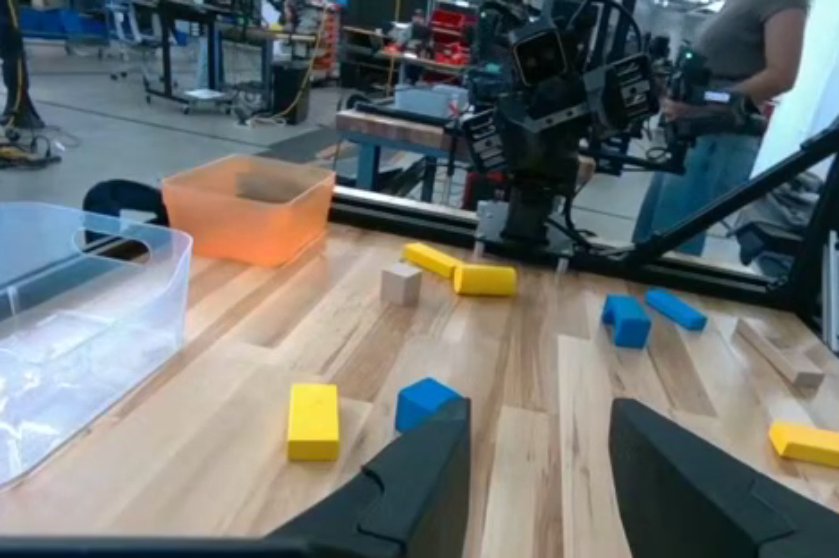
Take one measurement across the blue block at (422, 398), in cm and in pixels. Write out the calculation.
True size ≈ 3.7 cm
Opposite edges: (396, 416), (444, 384)
Size in the image = √((444 − 396)² + (416 − 384)²) = 58 px
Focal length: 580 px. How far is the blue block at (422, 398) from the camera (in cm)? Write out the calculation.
Depth = focal length × true size / size in the image = 580 × 3.7 / 58 = 37.0 cm
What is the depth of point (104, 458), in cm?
31.1
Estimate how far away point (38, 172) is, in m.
3.317
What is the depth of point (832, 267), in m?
0.683
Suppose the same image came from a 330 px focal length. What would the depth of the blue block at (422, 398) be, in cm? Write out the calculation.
Depth = focal length × true size / size in the image = 330 × 3.7 / 58 = 21.1 cm
